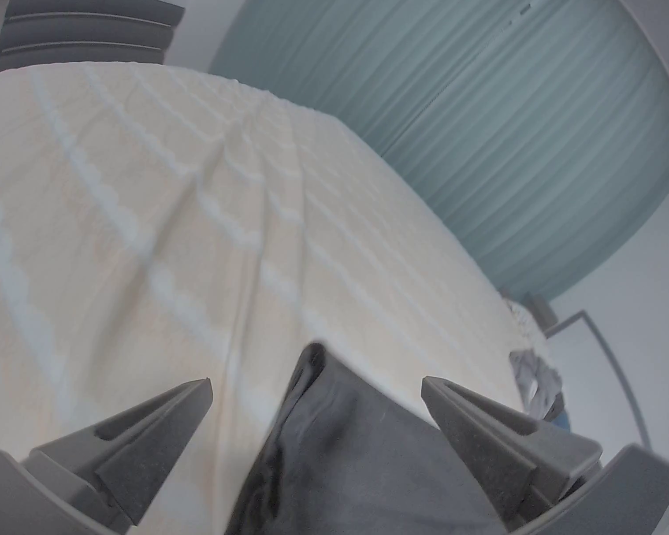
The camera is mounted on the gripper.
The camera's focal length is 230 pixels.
between pixel <437, 299> and pixel <425, 179> which is further from camera -> pixel <425, 179>
If you stretched a string from pixel <464, 211> straight to pixel <425, 179>, how long would it be? [millimetres] Number only. -> 339
Is pixel <384, 315> more in the foreground than pixel <280, 394>? -> No.
how far between pixel <280, 394> and pixel <457, 321>
[millimetres] Number only. -> 393
In three-dimensional space, how far apart are pixel <437, 299> and pixel <200, 300>? [millimetres] Number only. -> 382
